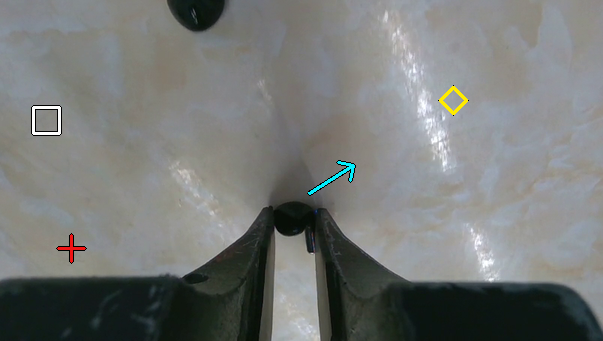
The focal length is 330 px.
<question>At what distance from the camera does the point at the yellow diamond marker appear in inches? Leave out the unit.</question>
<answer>4.8</answer>
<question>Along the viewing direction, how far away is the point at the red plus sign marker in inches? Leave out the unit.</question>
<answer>6.8</answer>
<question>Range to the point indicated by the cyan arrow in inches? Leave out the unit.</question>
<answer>5.4</answer>
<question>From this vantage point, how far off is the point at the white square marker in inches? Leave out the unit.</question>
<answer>5.5</answer>
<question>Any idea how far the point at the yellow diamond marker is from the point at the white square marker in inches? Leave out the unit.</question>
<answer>6.7</answer>
